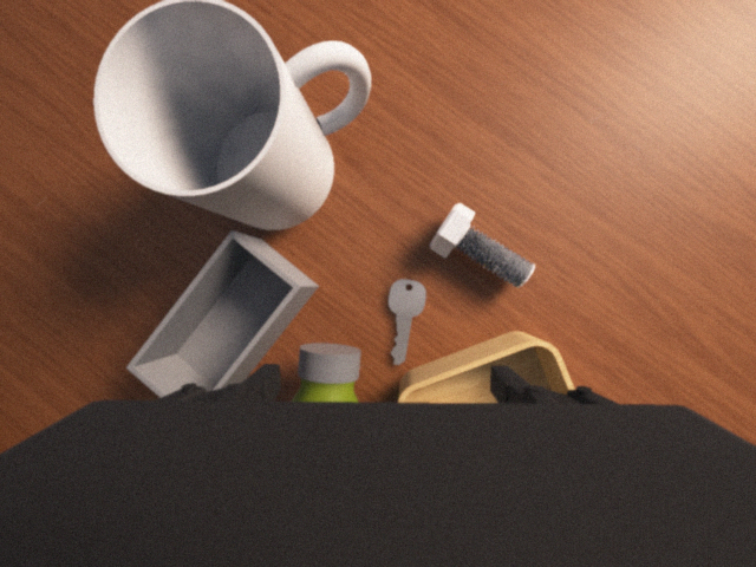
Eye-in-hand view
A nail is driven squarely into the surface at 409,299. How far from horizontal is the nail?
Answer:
90 deg
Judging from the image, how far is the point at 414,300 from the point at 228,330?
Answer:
11.0 centimetres
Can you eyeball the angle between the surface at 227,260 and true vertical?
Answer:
0 deg
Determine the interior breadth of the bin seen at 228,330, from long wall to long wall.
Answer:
3.9 centimetres
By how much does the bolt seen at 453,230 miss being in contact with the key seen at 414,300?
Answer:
2.0 centimetres
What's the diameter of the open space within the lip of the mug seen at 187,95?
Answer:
6.8 centimetres
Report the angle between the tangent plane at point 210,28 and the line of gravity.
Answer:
0 deg
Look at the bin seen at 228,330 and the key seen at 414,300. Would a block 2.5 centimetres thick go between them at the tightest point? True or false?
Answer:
true
